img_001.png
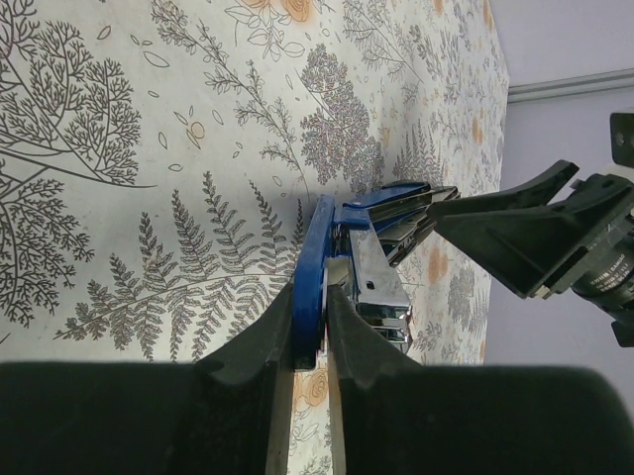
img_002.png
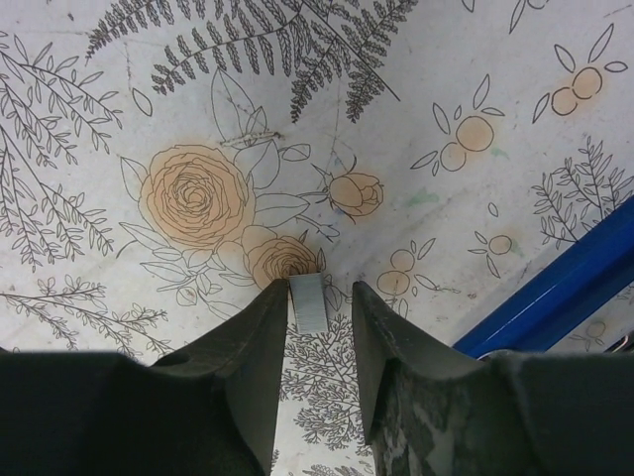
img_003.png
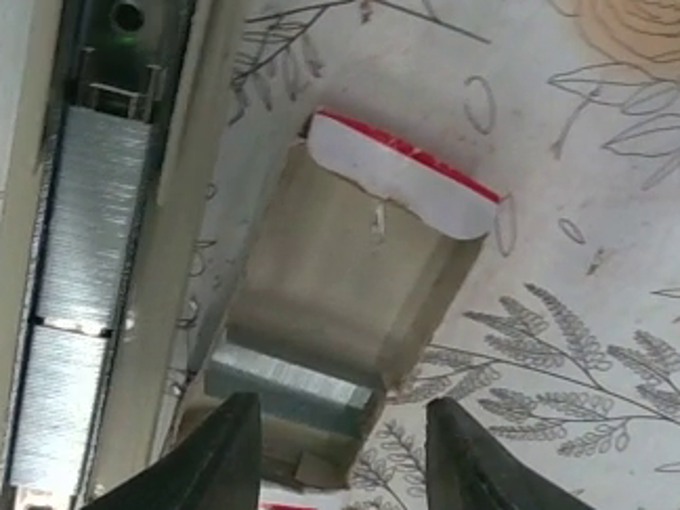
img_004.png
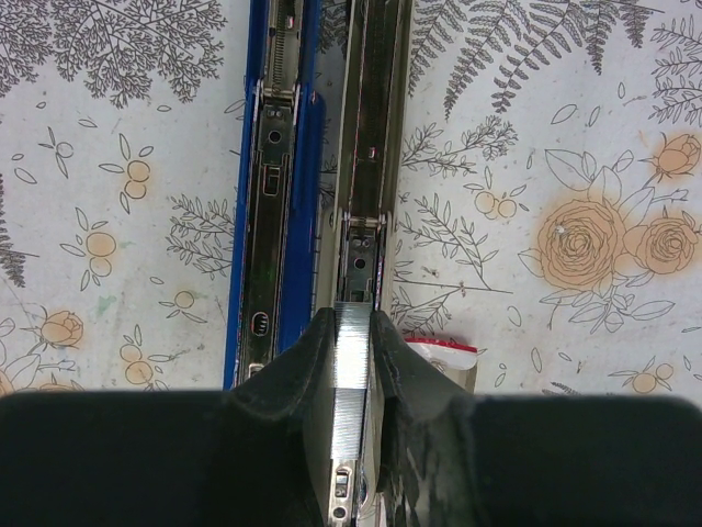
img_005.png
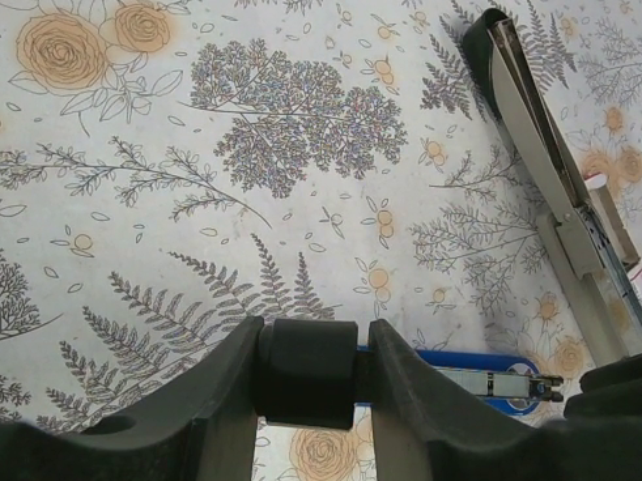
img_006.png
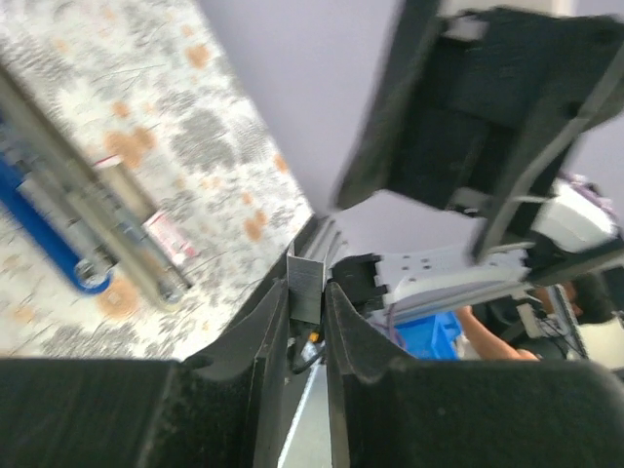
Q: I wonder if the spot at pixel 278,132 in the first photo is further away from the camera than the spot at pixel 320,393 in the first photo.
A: no
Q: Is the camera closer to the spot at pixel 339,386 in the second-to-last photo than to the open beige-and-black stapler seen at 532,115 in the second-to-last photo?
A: yes
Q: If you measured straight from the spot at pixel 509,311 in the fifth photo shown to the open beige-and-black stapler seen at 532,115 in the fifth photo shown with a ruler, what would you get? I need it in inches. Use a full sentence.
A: As the crow flies, the spot at pixel 509,311 in the fifth photo shown to the open beige-and-black stapler seen at 532,115 in the fifth photo shown is 5.0 inches.
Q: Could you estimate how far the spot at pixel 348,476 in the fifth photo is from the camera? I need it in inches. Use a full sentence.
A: The distance from the camera to the spot at pixel 348,476 in the fifth photo is 10.4 inches.
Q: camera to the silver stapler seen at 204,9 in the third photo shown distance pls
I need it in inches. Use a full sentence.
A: The silver stapler seen at 204,9 in the third photo shown sits 4.6 inches from the camera.
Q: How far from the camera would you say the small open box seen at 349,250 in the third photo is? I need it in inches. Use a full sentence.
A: The distance from the camera to the small open box seen at 349,250 in the third photo is 6.2 inches.
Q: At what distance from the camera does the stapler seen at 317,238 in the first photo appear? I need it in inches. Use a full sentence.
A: The image puts the stapler seen at 317,238 in the first photo at a depth of 5.9 inches.
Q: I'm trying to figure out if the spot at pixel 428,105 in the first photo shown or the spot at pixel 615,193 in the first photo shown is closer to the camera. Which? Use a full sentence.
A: In the comparison between the spot at pixel 428,105 in the first photo shown and the spot at pixel 615,193 in the first photo shown, the closer to the camera is the spot at pixel 615,193 in the first photo shown.
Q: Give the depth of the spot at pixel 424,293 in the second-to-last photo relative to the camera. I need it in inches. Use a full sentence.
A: The image puts the spot at pixel 424,293 in the second-to-last photo at a depth of 12.0 inches.
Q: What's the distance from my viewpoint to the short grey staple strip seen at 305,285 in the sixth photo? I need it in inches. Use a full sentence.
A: In camera coordinates, the short grey staple strip seen at 305,285 in the sixth photo has a depth of 4.9 inches.
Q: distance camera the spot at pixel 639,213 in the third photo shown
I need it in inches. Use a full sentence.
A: The spot at pixel 639,213 in the third photo shown appears at a camera distance of 6.5 inches.
